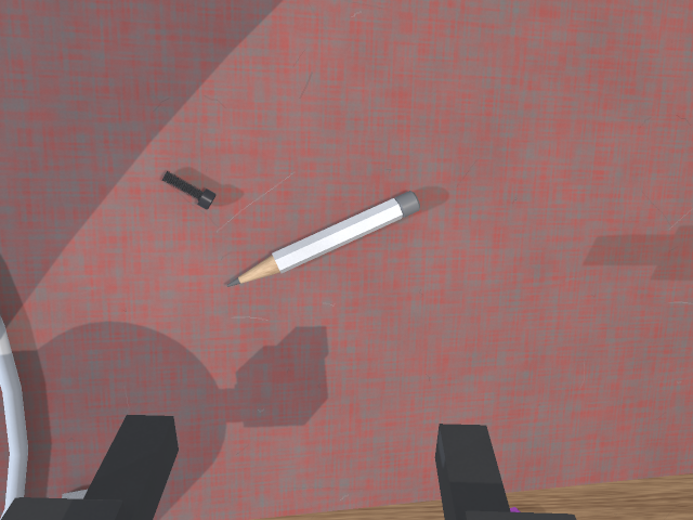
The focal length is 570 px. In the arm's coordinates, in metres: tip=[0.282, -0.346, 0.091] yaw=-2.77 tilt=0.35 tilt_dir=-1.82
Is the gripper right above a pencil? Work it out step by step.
Pencil: pixel (332, 237)
Where the gripper would land: (273, 315)
Error right in the picture ≈ 0.024 m
Error up in the picture ≈ 0.037 m
Picture right, in the arm's axes = (cos(yaw), sin(yaw)) = (cos(-2.77), sin(-2.77)) = (-0.932, -0.363)
Picture up, in the arm's axes = (-sin(yaw), cos(yaw)) = (0.363, -0.932)
Move = error right × picture right + error up × picture up = 0.024 × (-0.932, -0.363) + 0.037 × (0.363, -0.932) = (-0.009, -0.043) m
New position = tip + move = (0.282, -0.346) + (-0.009, -0.043) = (0.273, -0.389) m
Length of the move = √((-0.009)² + (-0.043)²) = 0.044 m
Lined up (within 0.02 m)? 0.044 ≥ 0.02, so no
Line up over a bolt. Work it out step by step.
Bolt: pixel (186, 187)
Where the gripper would land: (273, 315)
Error right in the picture ≈ -0.036 m
Error up in the picture ≈ 0.056 m
Picture right, in the arm's axes = (cos(yaw), sin(yaw)) = (cos(-2.77), sin(-2.77)) = (-0.932, -0.363)
Picture up, in the arm's axes = (-sin(yaw), cos(yaw)) = (0.363, -0.932)
Move = error right × picture right + error up × picture up = -0.036 × (-0.932, -0.363) + 0.056 × (0.363, -0.932) = (0.054, -0.039) m
New position = tip + move = (0.282, -0.346) + (0.054, -0.039) = (0.336, -0.385) m
Length of the move = √(0.054² + (-0.039)²) = 0.067 m
Lined up before moving (within 0.02 m)? 0.067 ≥ 0.02, so no
